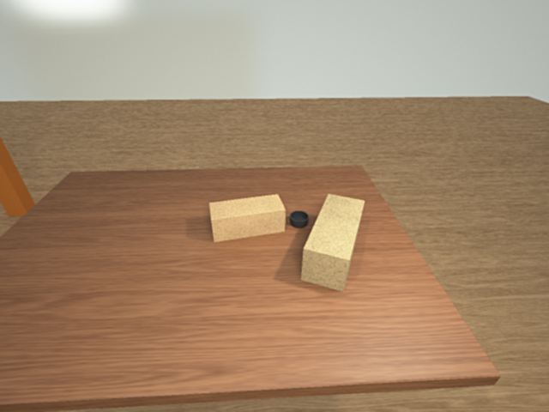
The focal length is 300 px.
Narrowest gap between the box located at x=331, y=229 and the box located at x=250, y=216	8 cm
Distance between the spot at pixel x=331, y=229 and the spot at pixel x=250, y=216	18 cm
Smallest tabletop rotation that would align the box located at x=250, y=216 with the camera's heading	76 degrees
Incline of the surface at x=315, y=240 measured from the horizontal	0 degrees
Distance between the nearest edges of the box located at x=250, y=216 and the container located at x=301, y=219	2 cm
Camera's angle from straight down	56 degrees
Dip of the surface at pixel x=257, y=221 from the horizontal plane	90 degrees
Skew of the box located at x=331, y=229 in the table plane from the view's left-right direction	69 degrees
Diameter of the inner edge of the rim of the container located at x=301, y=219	4 cm
